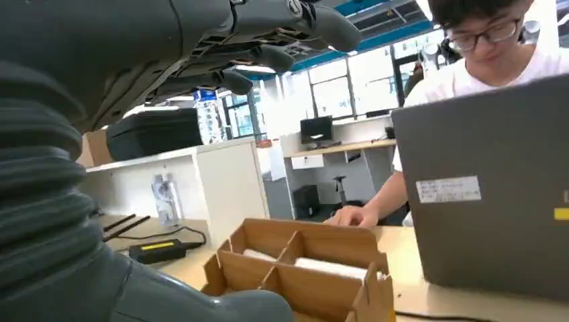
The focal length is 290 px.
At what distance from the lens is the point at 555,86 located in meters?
0.248

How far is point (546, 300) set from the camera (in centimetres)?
31.2

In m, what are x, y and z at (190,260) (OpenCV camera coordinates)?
(-0.208, 0.205, 0.598)

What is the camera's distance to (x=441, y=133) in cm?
30.8

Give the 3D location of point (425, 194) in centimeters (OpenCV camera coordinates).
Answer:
(16.1, 3.8, 33.9)

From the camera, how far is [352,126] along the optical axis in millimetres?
2457

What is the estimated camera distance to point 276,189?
276.0cm

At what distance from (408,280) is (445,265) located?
0.207 feet

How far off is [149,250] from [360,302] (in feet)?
1.632

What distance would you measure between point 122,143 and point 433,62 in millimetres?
1562

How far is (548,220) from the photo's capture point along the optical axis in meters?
0.284

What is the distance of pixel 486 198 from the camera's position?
306 millimetres

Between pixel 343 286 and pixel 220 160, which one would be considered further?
pixel 220 160

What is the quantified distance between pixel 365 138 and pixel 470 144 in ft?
7.070

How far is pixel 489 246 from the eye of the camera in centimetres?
32.2

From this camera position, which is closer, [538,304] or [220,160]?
[538,304]

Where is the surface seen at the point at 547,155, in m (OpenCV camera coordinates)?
(0.242, -0.007, 0.267)

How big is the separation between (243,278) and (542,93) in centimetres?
35.0

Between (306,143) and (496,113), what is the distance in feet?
7.642

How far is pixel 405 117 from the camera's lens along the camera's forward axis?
323 millimetres
